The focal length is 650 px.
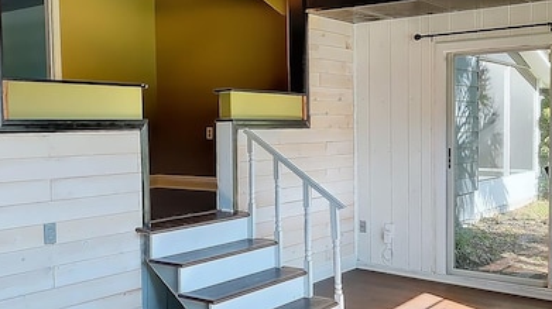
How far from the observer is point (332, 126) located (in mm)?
5635

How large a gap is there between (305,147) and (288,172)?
30cm

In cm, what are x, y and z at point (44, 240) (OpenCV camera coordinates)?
(-122, 45, 344)

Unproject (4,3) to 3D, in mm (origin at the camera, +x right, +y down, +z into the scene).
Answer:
(-2402, -1339, 5799)

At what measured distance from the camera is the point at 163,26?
6.27 meters

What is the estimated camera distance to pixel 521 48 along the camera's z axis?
5000mm

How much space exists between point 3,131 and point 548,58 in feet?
12.6

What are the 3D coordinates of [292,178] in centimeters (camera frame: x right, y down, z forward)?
(14, 19, 521)

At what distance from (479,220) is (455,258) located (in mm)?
378

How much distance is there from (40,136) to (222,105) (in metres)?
1.47

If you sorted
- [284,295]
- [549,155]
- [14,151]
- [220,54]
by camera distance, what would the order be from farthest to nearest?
[220,54] → [549,155] → [284,295] → [14,151]

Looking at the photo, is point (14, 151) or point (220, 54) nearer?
point (14, 151)

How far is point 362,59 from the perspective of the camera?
5837mm

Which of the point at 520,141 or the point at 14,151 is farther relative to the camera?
the point at 520,141

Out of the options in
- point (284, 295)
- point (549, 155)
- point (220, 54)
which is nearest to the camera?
point (284, 295)

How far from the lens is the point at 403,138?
5626 millimetres

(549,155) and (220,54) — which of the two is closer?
(549,155)

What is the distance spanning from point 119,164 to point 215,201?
1639 mm

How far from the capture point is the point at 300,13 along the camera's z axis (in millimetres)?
5202

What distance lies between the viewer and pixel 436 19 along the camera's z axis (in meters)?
5.37

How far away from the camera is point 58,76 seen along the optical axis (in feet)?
17.9

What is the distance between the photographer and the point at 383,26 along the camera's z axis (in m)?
5.69

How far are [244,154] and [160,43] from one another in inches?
85.7
